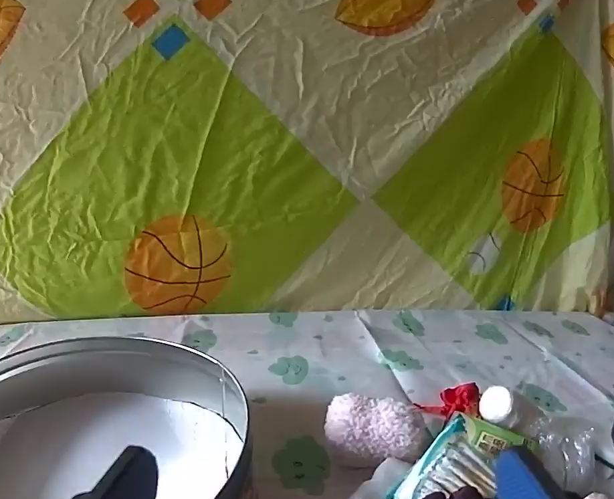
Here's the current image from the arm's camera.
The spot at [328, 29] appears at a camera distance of 0.480 meters.
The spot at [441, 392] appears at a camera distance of 0.347 meters.
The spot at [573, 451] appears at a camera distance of 0.233 meters.
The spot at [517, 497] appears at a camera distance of 0.083 meters.
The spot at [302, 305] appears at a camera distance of 0.586 meters.
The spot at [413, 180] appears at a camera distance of 0.559 meters.
